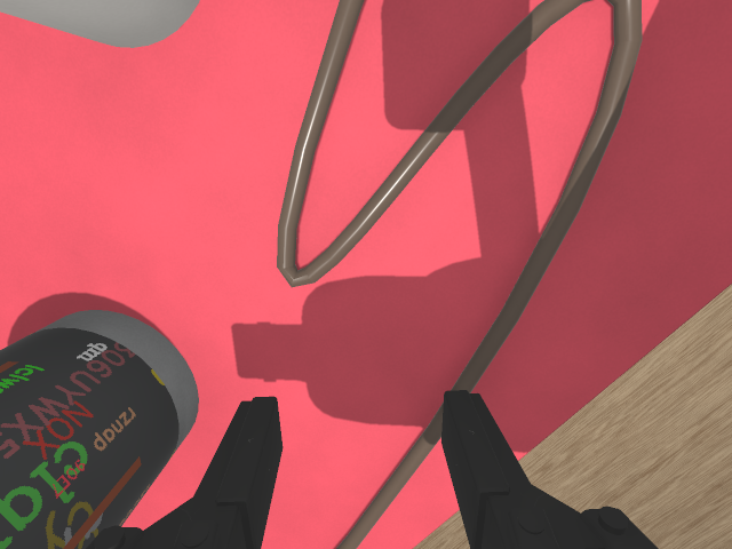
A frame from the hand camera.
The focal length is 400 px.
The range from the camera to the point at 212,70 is 11.9 cm.
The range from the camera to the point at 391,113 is 11.8 cm.
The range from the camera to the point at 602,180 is 11.9 cm.
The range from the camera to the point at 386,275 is 13.4 cm.
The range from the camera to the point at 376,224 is 12.9 cm.
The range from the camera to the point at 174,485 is 17.5 cm.
